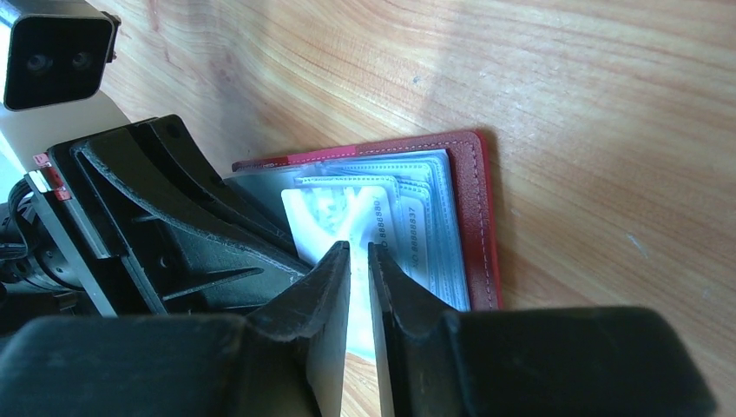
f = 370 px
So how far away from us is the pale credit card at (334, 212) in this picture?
roughly 15.9 centimeters
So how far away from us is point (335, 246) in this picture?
roughly 13.7 centimeters
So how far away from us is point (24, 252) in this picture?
roughly 18.0 centimeters
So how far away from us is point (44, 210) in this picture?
roughly 15.0 centimeters
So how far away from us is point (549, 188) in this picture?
roughly 11.2 centimeters
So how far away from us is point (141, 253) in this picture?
roughly 16.2 centimeters
